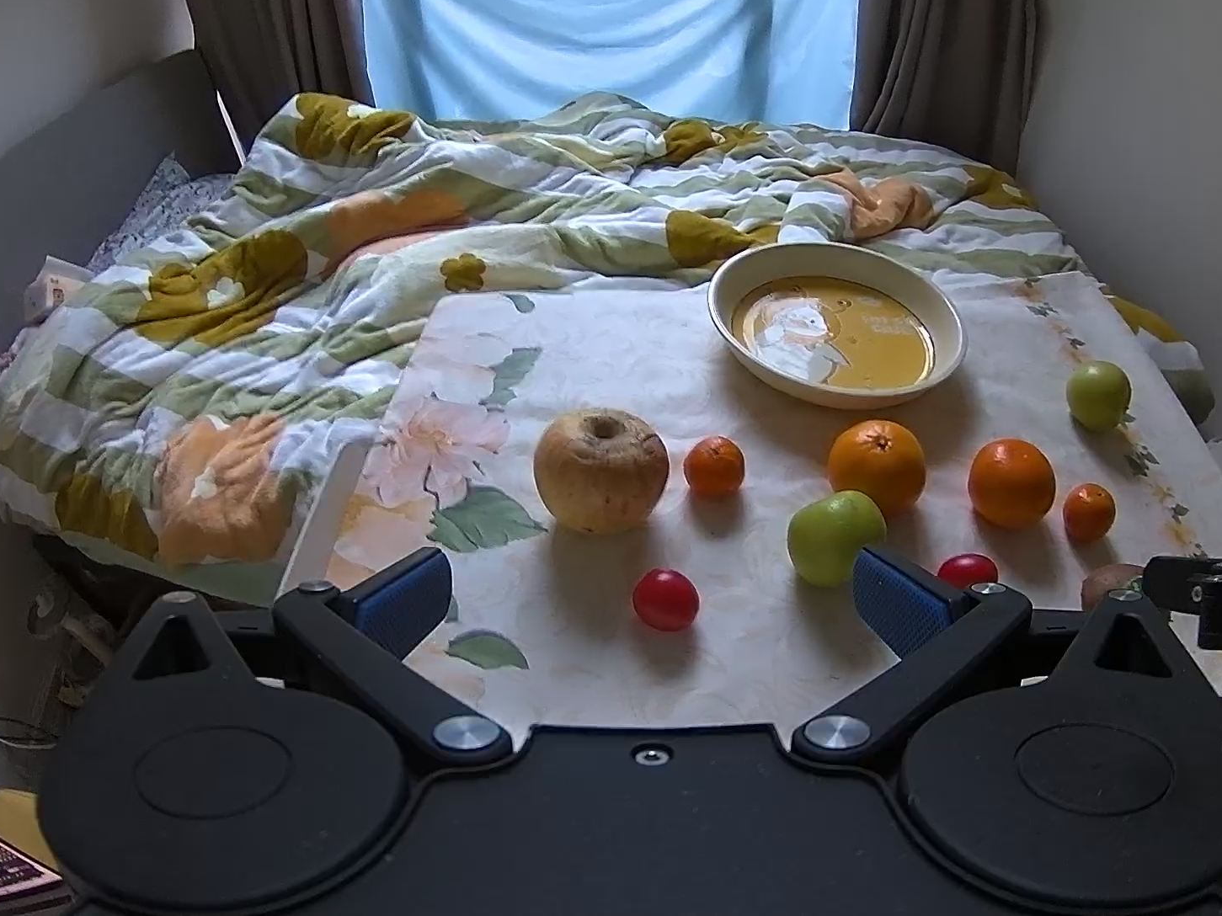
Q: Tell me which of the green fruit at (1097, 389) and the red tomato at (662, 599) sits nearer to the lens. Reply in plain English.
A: The red tomato is the nearer one.
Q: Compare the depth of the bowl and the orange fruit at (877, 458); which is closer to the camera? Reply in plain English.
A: Looks like the orange fruit.
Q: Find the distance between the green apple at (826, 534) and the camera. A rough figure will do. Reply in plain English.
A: I'd estimate 12 inches.
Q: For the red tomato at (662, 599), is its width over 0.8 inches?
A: yep
